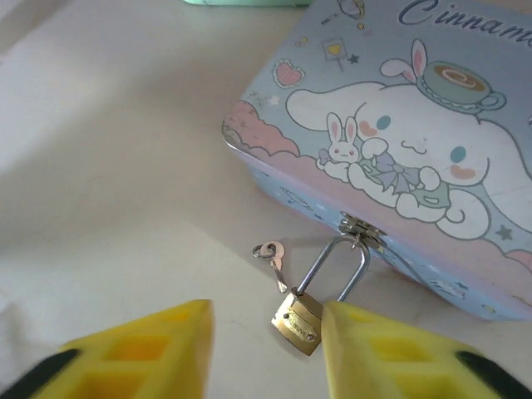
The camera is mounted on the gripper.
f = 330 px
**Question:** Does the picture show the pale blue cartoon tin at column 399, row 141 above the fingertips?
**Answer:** Yes.

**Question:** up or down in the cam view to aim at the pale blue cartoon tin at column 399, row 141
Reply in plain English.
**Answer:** The answer is up.

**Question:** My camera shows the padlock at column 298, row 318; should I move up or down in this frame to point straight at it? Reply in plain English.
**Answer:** Down, as the camera sees it.

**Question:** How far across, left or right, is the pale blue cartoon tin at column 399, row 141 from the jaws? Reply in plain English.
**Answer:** Estimate: 5.9 centimeters right.

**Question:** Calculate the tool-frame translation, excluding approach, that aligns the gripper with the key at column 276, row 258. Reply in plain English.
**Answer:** It's 0.5 centimeters right and 5.9 centimeters down.

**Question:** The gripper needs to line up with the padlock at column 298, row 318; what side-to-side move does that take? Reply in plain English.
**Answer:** From here, 1.7 centimeters right.

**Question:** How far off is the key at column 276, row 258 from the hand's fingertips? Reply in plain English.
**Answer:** I'd put it at 12.2 centimeters.

